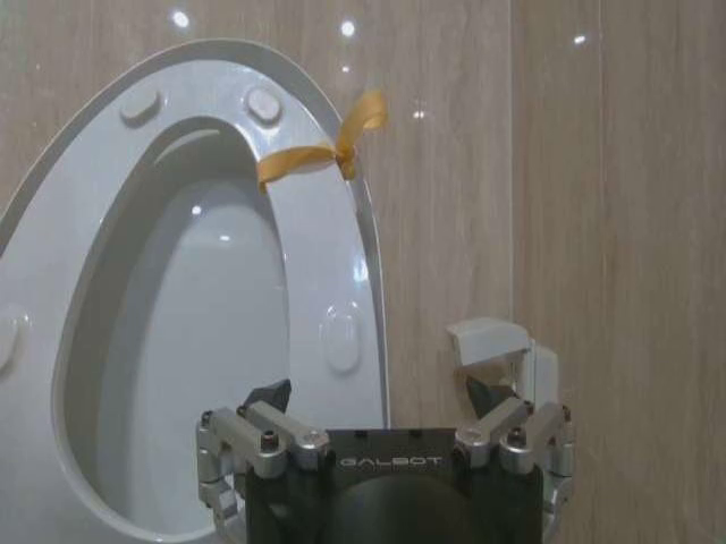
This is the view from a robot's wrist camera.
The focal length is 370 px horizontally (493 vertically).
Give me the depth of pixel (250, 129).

Roughly 0.379 metres.

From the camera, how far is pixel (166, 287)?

Estimated at 0.404 metres.

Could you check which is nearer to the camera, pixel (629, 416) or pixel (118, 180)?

Going with pixel (118, 180).

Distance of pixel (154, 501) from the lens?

I'd estimate 0.349 metres.

